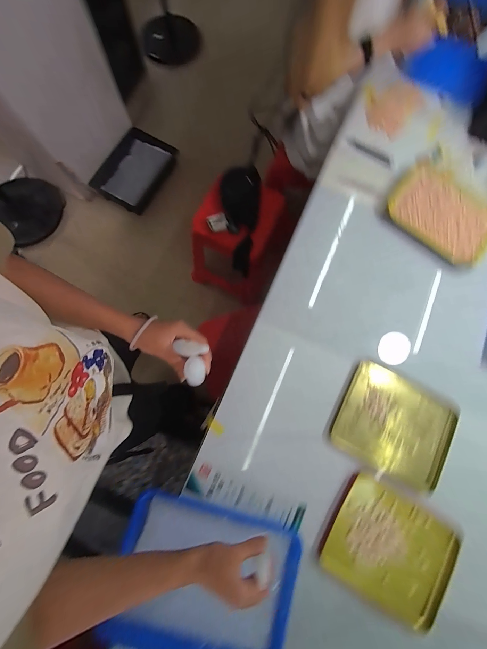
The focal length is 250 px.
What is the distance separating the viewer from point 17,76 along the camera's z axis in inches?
41.97

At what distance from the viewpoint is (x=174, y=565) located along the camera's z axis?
1.121ft

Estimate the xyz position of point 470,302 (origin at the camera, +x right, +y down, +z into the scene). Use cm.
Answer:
(58.0, -5.6, 63.2)

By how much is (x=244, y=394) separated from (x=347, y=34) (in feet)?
2.905

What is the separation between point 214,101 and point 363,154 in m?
1.504

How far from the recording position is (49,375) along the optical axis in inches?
9.58

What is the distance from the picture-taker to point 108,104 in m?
1.242

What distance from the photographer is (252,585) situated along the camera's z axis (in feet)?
1.101

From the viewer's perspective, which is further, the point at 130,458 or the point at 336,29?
the point at 130,458

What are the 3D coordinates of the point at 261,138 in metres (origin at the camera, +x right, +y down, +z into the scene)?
(0.063, -0.673, 0.892)

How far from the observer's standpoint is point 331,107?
0.741 m

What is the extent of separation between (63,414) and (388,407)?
0.600 m

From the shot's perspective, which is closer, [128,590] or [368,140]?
[128,590]

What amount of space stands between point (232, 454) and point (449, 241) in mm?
730

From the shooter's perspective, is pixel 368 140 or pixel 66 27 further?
pixel 66 27

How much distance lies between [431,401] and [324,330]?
0.921 ft

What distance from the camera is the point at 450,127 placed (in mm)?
672

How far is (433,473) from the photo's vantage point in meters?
0.517

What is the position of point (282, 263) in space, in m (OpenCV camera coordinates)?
(0.095, -0.149, 0.604)

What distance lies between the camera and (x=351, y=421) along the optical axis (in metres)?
0.544

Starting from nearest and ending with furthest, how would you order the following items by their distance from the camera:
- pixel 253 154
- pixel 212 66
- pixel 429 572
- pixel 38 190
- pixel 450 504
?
1. pixel 429 572
2. pixel 450 504
3. pixel 253 154
4. pixel 38 190
5. pixel 212 66

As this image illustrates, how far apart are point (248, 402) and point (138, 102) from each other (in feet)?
6.602

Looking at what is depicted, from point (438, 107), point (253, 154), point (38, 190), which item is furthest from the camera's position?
point (38, 190)
